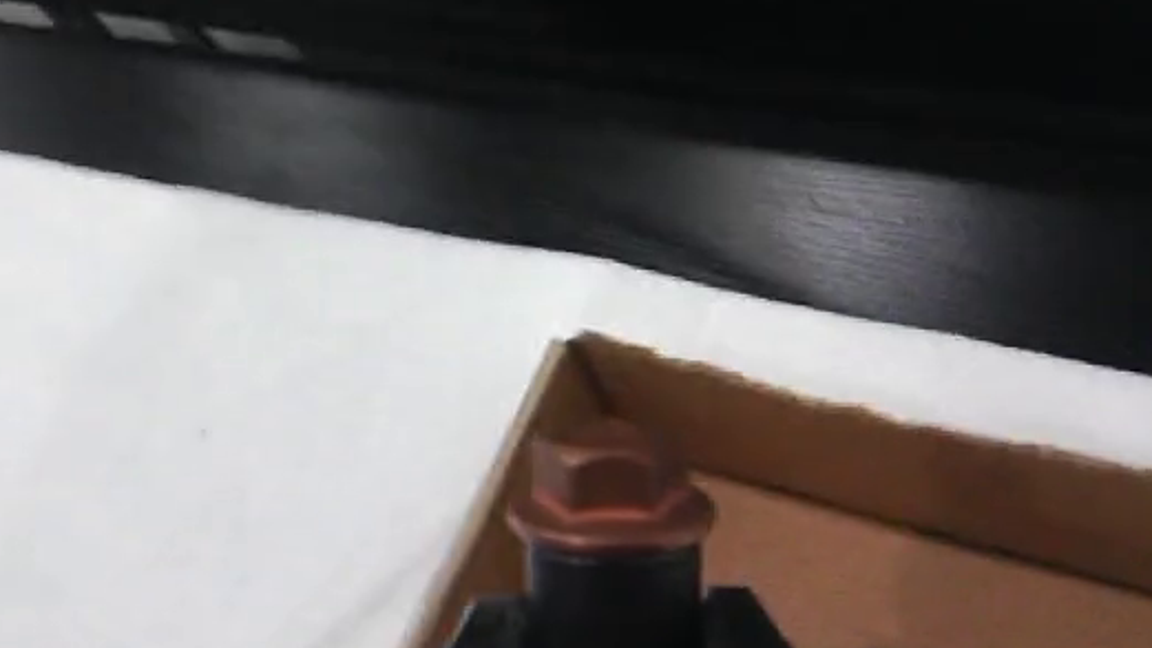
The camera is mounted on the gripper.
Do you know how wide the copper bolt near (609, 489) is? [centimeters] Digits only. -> 1.6
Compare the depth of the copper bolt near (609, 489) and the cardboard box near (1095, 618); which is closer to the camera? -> copper bolt
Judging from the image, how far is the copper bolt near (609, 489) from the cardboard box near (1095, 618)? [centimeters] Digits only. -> 15.3
